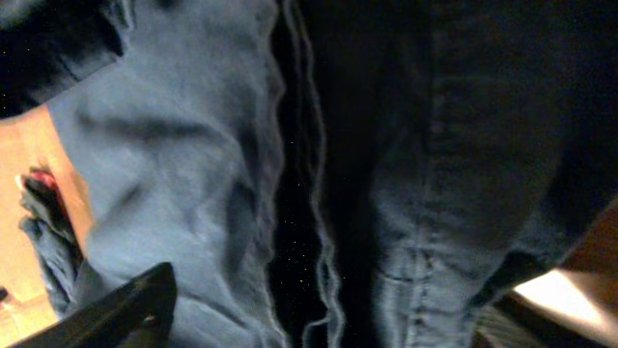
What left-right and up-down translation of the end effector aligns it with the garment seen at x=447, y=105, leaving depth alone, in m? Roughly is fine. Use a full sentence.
In the wrist camera view, aligning the jaws with the garment seen at x=447, y=105 takes a move of 0.03 metres right and 0.05 metres up.
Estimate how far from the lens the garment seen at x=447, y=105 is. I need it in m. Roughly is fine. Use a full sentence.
Seen from the camera, the garment seen at x=447, y=105 lies at a depth of 0.08 metres.
